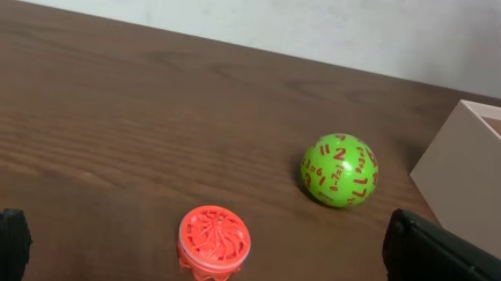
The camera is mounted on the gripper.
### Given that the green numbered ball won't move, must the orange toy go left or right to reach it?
right

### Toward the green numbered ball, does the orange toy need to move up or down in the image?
up

